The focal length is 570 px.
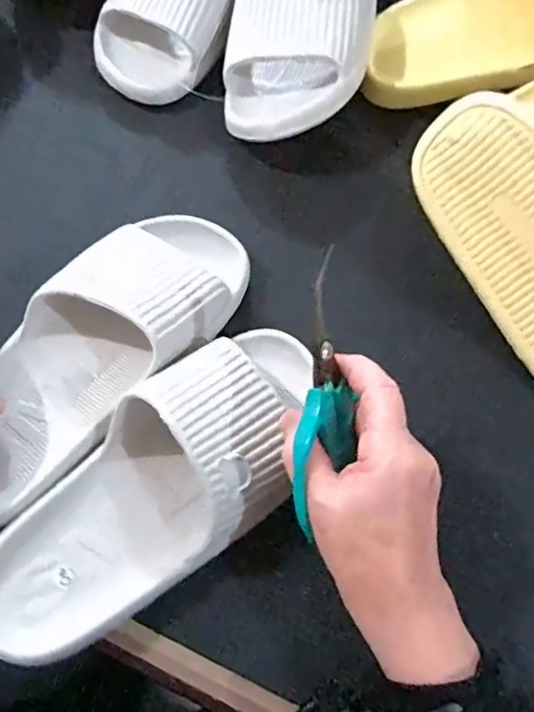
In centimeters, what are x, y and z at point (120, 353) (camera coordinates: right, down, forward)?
(-10.0, -0.1, 37.8)

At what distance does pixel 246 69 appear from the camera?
18.93 inches

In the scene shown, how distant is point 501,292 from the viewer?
411 mm

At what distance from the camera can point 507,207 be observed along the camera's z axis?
1.294ft

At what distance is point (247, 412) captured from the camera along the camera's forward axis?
12.99 inches

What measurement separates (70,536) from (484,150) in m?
0.359

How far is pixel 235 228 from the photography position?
1.563ft

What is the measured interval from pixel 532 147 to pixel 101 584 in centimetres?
37.6

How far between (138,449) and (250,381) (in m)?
0.082

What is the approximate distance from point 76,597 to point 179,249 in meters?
0.235

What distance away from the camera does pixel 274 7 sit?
1.498 ft

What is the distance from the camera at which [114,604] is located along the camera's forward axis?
1.026 feet

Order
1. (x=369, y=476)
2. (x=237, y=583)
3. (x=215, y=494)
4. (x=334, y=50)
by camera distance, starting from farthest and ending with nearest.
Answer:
1. (x=334, y=50)
2. (x=237, y=583)
3. (x=215, y=494)
4. (x=369, y=476)

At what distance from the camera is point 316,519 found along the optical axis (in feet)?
0.942

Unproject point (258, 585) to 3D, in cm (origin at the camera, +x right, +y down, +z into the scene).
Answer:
(-0.6, 14.3, 34.2)

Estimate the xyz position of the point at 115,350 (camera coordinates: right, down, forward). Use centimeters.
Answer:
(-10.3, -0.3, 37.8)

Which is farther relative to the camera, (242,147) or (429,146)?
(242,147)

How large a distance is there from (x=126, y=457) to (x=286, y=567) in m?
0.121

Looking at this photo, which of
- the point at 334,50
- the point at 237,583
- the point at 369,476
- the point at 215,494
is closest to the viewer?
the point at 369,476

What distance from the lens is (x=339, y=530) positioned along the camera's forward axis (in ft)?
0.913

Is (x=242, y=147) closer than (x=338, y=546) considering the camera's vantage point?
No

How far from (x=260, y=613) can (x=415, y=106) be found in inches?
15.87

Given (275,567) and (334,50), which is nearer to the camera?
(275,567)
